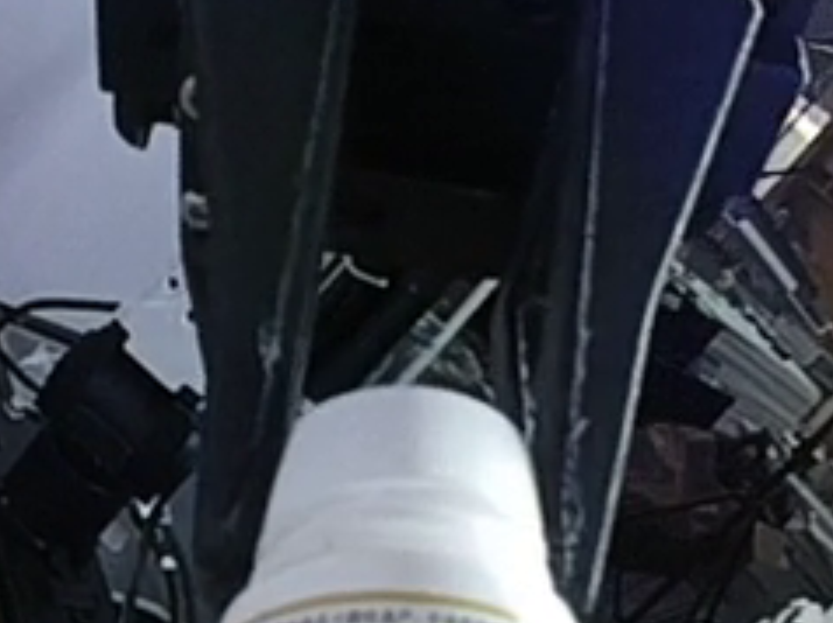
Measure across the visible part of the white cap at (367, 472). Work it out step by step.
True span ≈ 2.4 cm
Edge pixels: (276, 478), (531, 462)
Span in the image = sqrt((531 - 276)^2 + (478 - 462)^2) = 256 px
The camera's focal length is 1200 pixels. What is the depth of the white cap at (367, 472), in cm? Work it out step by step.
Distance from the camera = focal length * true span / span in the image = 1200 * 2.4 / 256 = 11.2 cm
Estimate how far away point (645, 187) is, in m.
0.13
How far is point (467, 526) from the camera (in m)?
0.10
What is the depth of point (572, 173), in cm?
13.0
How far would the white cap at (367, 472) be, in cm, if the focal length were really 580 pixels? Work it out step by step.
Distance from the camera = focal length * true span / span in the image = 580 * 2.4 / 256 = 5.4 cm
